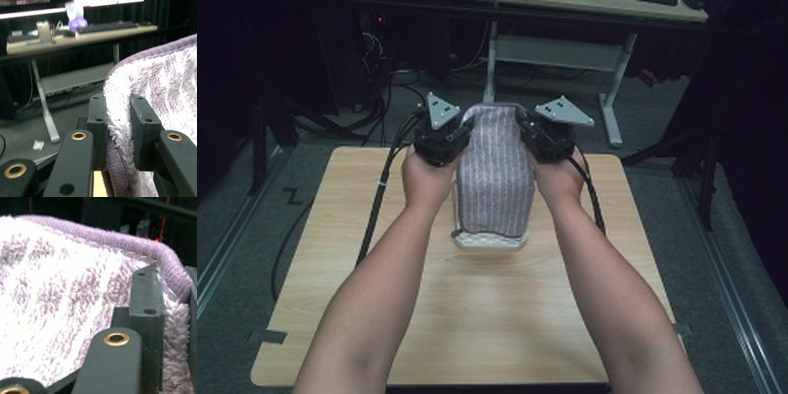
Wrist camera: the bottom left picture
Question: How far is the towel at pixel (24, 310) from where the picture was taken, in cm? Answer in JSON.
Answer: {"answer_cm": 13.9}

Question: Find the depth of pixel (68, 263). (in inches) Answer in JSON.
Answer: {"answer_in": 5.2}

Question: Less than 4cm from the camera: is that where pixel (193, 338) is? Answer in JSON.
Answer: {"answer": false}

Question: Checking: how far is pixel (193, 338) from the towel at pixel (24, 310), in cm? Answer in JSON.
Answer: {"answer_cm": 8.1}

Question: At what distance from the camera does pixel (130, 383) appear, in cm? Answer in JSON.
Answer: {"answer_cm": 5.5}

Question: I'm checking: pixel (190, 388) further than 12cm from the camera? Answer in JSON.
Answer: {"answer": false}

